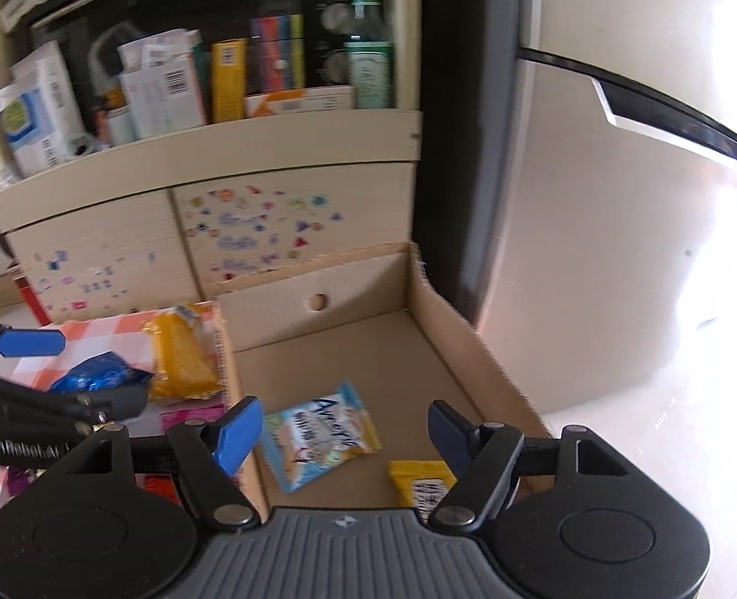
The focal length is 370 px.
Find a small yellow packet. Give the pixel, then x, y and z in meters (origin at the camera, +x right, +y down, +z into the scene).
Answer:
(421, 483), at (0.038, 0.127, 0.237)

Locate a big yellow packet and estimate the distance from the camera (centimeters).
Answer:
[184, 362], 30.5 centimeters

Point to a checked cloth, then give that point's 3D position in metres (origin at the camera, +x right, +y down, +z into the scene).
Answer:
(93,341), at (-0.346, 0.050, 0.379)

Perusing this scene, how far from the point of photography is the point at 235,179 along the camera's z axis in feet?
1.180

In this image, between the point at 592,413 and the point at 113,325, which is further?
the point at 592,413

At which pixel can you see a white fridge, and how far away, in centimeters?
(582,225), 34.8 centimeters

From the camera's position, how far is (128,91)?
269 mm

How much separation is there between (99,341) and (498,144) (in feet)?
1.708

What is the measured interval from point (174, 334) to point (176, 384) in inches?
2.10

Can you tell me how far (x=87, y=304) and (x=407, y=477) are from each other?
1.518 feet

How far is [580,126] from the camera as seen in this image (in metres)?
0.275

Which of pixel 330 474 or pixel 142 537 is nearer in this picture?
pixel 142 537

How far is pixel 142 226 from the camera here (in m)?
0.365

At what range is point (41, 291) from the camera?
14.91 inches

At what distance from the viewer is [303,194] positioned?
389 mm

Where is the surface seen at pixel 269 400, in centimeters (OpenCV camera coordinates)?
(-8.6, 8.8, 31.1)

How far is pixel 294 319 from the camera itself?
0.354m

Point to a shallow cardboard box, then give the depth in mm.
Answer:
(456, 321), 313 mm

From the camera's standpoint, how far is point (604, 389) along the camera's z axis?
2.007 feet

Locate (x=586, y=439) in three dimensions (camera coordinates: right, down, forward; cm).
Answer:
(5.5, 3.4, 7.7)

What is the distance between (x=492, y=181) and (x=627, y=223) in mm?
171

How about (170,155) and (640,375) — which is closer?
(170,155)

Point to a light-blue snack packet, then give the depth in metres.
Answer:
(318,437), 0.264 metres
